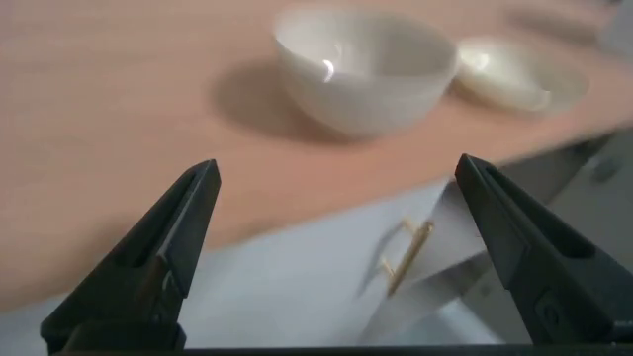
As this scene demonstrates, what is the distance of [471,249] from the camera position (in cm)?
58.8

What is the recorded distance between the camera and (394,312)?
76.2cm

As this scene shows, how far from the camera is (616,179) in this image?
1.540 feet

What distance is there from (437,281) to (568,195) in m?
0.399

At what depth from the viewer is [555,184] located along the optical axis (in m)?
0.547

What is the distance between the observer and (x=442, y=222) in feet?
2.042

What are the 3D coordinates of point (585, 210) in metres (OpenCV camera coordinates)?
(0.434, 0.046, 0.516)

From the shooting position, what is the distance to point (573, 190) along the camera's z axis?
1.716ft

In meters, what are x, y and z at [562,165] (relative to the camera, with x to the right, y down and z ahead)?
(0.408, -0.026, 0.531)

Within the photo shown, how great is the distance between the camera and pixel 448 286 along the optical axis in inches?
32.61

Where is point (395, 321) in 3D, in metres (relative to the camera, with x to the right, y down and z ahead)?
(0.183, 0.327, 0.749)

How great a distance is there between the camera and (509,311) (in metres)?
0.703

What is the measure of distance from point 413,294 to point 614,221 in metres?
0.439

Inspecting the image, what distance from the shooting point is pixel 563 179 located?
21.04 inches
